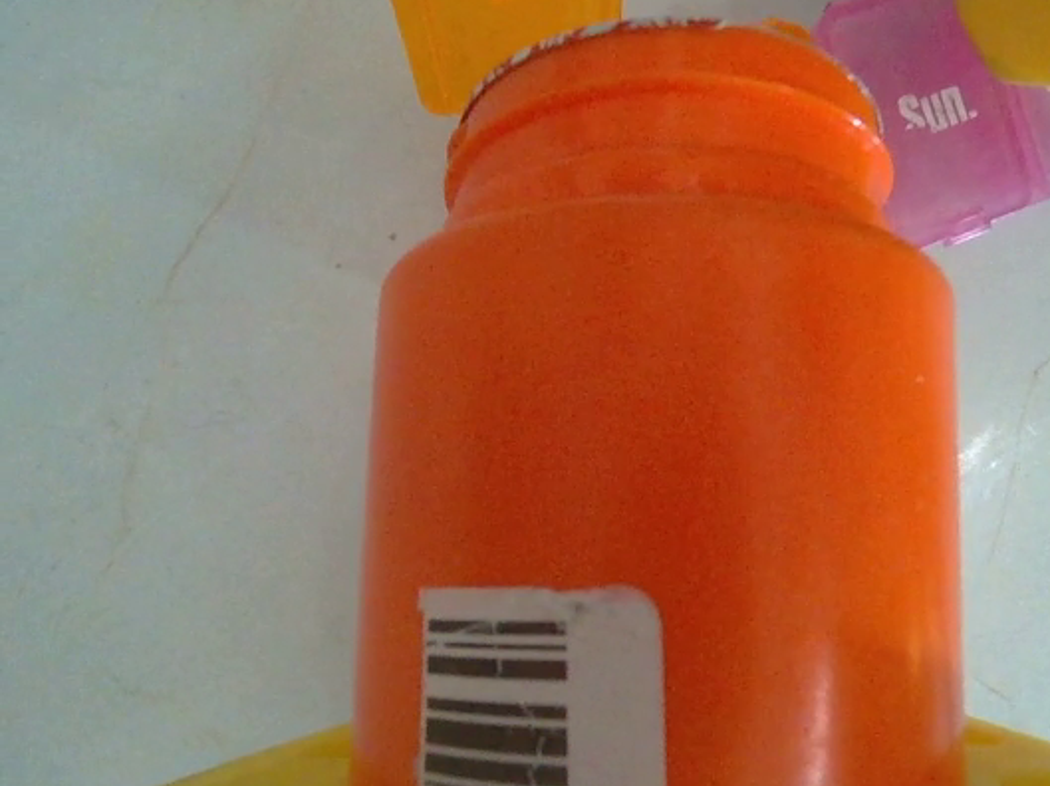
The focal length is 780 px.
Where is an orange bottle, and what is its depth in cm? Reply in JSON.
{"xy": [656, 477], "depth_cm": 5.7}
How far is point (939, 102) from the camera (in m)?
0.12
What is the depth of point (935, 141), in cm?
12.0
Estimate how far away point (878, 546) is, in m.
0.06
